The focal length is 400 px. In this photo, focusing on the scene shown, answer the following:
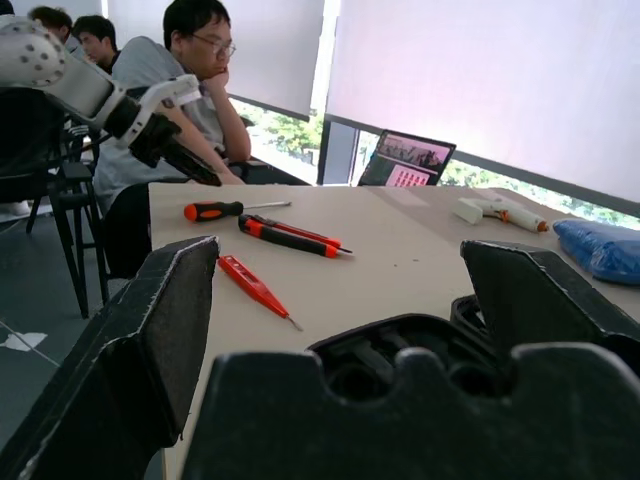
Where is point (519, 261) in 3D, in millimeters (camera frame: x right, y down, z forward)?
(40, 4, 76)

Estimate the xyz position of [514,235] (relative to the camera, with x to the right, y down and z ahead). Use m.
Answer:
(0.317, -0.005, 0.623)

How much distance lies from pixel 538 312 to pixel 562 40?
1.04 m

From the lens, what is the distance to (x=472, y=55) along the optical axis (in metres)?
1.06

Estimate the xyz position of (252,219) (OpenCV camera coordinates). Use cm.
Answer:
(-7.6, -2.4, 49.0)

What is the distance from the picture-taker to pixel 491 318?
0.09 metres

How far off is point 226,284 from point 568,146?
838 mm

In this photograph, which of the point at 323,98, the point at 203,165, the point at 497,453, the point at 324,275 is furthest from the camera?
the point at 323,98

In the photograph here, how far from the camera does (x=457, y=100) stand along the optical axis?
3.639 ft

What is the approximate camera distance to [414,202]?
0.74 m

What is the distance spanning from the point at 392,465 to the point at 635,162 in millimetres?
963

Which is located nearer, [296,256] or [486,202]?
[296,256]

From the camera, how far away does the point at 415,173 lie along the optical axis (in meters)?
1.06

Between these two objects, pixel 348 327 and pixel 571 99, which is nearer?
pixel 348 327

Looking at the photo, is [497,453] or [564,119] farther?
[564,119]

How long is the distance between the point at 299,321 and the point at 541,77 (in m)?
0.90

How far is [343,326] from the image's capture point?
0.34m

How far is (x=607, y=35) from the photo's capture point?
2.600ft

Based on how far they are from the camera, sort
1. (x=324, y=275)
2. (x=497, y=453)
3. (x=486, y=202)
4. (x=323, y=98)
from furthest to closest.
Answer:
(x=323, y=98), (x=486, y=202), (x=324, y=275), (x=497, y=453)

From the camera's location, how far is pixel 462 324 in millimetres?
321

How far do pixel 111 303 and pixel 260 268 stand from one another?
1.175 feet

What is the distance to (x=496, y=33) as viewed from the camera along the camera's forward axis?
999mm

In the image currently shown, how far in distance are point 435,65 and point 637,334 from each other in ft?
4.20
